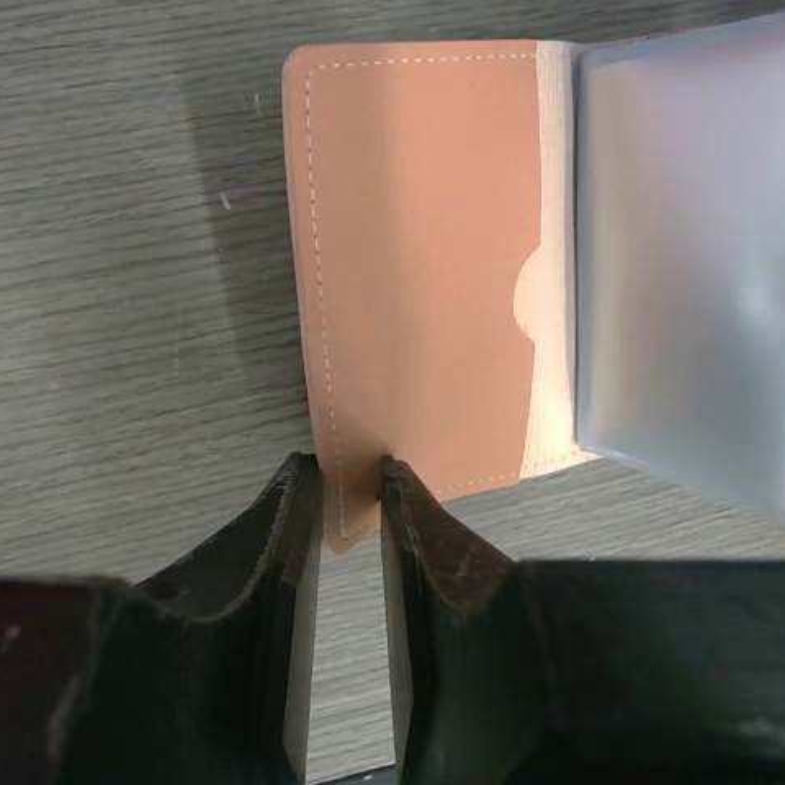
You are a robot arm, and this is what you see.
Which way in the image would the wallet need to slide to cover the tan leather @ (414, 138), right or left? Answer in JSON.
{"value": "left"}
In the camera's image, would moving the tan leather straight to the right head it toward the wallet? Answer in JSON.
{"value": "yes"}
